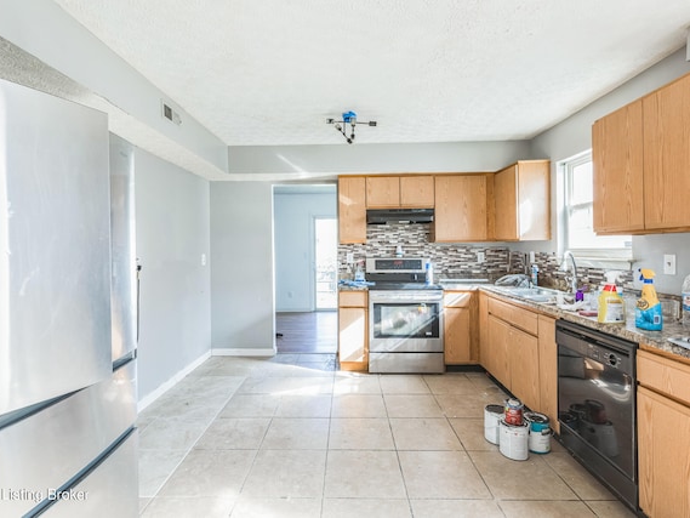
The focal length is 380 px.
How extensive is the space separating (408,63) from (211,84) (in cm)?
131

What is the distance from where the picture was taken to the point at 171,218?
3.52m

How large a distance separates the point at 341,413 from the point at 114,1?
2.85 metres

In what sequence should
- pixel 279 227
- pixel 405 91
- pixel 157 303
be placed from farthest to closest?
pixel 279 227, pixel 157 303, pixel 405 91

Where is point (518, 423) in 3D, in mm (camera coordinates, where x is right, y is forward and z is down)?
(1053, 2312, 1002)

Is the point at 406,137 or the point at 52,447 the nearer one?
the point at 52,447

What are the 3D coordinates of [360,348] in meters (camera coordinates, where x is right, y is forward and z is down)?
(0.16, 3.94, 0.93)

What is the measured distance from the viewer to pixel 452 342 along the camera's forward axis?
3.86m

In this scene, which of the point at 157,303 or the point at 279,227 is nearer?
the point at 157,303

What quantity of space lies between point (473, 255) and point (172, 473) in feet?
11.7

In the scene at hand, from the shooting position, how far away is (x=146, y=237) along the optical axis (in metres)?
3.05

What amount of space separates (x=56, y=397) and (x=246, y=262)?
3.45m

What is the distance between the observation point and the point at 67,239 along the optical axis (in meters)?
1.14

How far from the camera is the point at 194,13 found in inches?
70.4

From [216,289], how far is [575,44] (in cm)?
405

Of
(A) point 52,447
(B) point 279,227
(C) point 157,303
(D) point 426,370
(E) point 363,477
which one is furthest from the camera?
(B) point 279,227

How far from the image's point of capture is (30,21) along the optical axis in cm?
156

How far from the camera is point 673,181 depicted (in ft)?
5.88

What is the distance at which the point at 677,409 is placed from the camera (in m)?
1.48

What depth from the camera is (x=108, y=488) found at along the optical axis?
139 centimetres

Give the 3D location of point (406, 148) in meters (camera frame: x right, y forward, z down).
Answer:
(0.66, 4.05, -1.18)

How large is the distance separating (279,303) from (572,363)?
5.97 m
